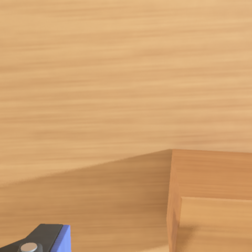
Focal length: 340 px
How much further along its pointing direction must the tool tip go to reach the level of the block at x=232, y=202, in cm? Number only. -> 1.3
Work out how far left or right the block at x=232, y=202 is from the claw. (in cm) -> right by 2.3
